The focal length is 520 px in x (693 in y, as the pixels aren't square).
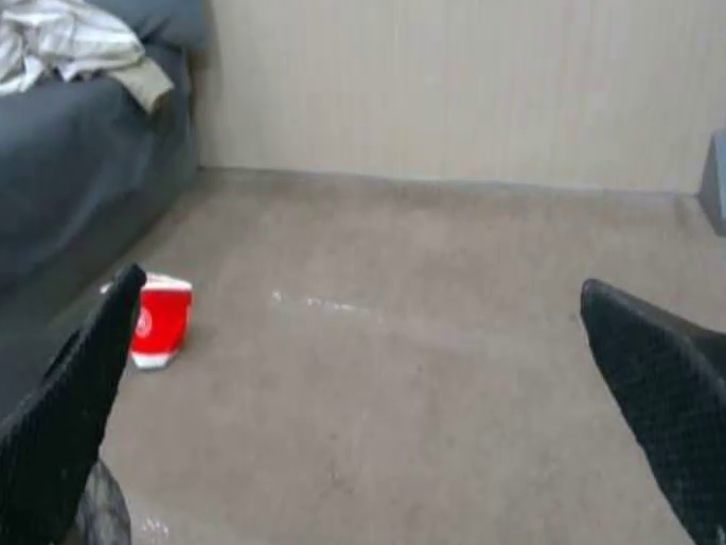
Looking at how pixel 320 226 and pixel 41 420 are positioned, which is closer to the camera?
pixel 41 420

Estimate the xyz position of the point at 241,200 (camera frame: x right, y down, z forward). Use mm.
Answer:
(-304, -133, 1280)

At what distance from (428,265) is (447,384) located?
0.916 feet

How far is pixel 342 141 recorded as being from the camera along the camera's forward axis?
51.96 inches

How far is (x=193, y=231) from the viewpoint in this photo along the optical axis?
1.185 m

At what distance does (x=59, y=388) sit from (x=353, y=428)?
0.680m

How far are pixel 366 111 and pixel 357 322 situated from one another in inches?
20.03

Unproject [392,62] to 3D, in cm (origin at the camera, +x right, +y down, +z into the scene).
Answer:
(6.7, -36.3, 121.9)

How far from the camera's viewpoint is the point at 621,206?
117.5 centimetres

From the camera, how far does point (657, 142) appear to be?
1.172 meters

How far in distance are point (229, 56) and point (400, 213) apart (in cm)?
52.6

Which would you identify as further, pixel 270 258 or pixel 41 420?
pixel 270 258

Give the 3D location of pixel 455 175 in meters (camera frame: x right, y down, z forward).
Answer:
(0.223, -0.176, 1.294)

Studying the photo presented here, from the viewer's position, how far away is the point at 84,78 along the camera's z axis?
1.009 metres

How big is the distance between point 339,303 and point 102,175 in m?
0.505

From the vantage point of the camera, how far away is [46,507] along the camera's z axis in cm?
7.5

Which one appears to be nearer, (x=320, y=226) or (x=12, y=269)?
(x=12, y=269)

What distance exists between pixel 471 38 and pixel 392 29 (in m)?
0.173

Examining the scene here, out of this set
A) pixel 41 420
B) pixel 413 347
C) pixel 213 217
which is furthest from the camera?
pixel 213 217

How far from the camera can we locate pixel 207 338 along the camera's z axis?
900 millimetres

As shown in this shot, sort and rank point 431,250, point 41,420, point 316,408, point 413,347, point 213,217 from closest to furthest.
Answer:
point 41,420
point 316,408
point 413,347
point 431,250
point 213,217

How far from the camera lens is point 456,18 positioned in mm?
1157

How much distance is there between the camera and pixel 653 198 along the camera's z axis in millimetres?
1189
